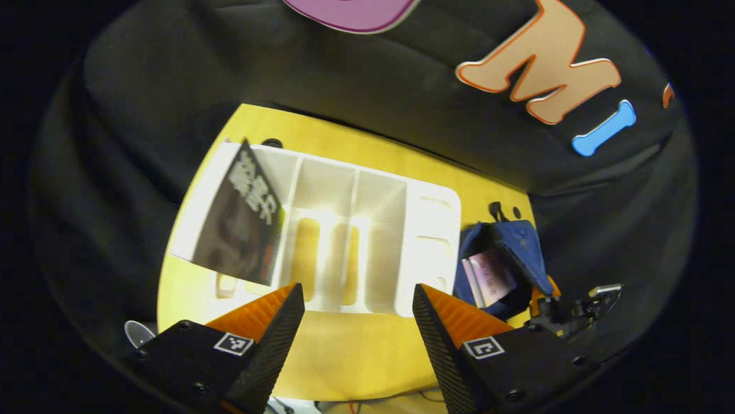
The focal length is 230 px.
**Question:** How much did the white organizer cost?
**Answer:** Can't tell from the photo.

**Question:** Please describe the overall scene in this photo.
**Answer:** A yellow table holds a white organizer with several compartments, with a dark book or magazine standing in its left side. A small open blue bag with something inside sits to the right. Dark fabric surrounds the table, with colourful letter shapes on it, and two black and orange gripper fingers reach in from the bottom.

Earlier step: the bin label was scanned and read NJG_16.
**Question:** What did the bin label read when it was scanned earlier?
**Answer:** NJG_16

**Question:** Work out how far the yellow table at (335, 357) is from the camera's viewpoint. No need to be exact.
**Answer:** Depth: 35 cm.

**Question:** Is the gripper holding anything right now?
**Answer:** No, it looks empty.

